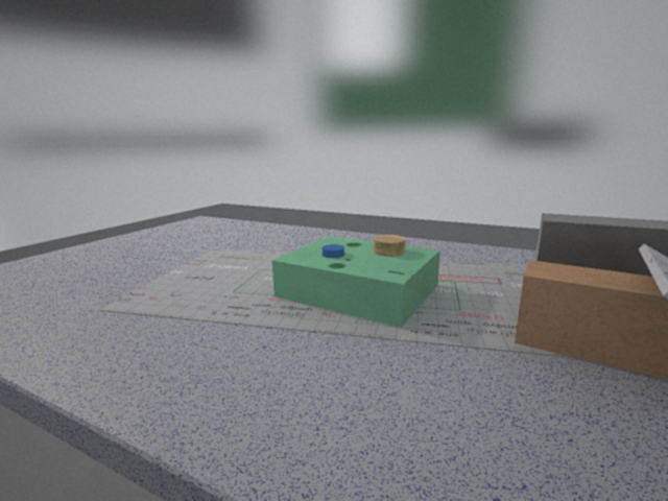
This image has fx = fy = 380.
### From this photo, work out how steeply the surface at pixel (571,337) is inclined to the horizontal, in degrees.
90°

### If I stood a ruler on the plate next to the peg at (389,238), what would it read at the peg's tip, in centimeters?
1.5 cm

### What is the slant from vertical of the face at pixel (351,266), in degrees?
89°

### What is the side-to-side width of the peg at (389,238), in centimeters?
3.6 cm

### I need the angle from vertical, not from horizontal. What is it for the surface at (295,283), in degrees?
0°

